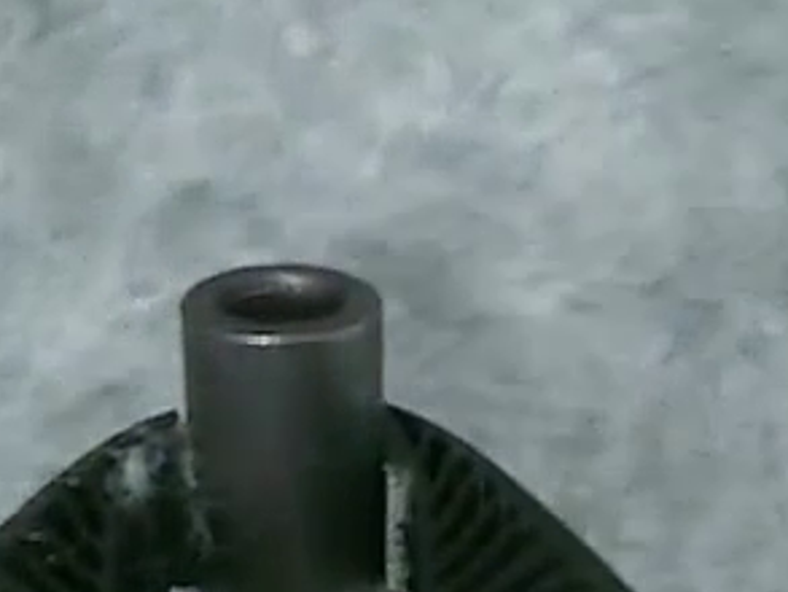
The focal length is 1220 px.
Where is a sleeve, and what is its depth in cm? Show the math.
Pixel: (283, 434)
Opposite edges: (193, 471), (387, 465)
Size in pixels = sqrt((387 - 193)**2 + (471 - 465)**2) = 194 px
Physical size ~ 1.8 cm
Depth = focal length * physical size / size in pixels = 1220 * 1.8 / 194 = 11.3 cm
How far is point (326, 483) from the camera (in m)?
0.111
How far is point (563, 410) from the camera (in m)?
0.149
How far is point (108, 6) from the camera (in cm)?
13.5
